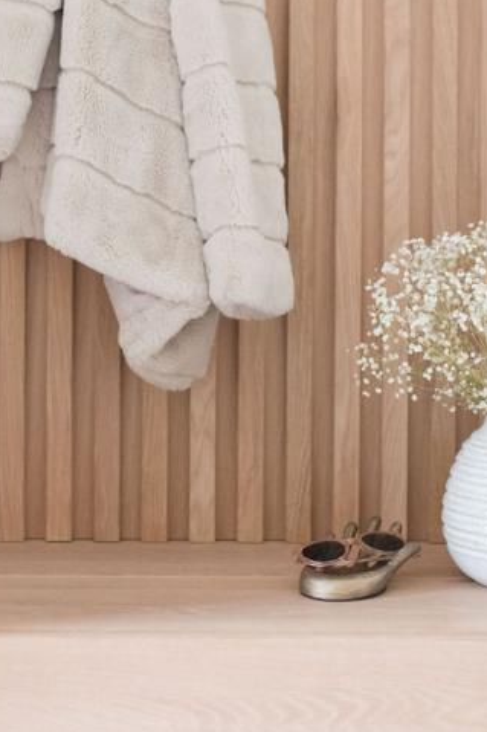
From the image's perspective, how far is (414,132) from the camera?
79.7 inches

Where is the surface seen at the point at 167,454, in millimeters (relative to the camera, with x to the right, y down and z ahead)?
(-105, 120, 2031)

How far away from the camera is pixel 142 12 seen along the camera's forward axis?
6.04 ft

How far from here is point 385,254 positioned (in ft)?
6.63

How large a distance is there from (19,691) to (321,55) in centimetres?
96

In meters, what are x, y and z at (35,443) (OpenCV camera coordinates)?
(-0.29, 0.11, 2.03)

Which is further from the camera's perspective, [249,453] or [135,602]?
[249,453]

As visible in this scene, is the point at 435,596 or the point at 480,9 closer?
the point at 435,596

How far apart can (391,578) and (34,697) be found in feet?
1.50

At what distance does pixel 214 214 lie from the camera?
182 cm

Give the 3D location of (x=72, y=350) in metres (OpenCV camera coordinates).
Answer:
(-0.23, -0.02, 2.02)

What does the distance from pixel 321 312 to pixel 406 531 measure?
0.32 m

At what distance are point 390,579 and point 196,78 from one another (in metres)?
0.65

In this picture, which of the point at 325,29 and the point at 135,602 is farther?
the point at 325,29

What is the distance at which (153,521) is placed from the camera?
80.0 inches

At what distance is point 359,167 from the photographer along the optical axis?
6.59ft

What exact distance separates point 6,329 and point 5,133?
33 cm

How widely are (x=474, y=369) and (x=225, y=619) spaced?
1.49 feet

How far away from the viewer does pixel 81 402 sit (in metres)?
2.03

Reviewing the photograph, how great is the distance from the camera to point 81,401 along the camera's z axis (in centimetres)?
203

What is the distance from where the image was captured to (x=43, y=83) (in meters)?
1.87
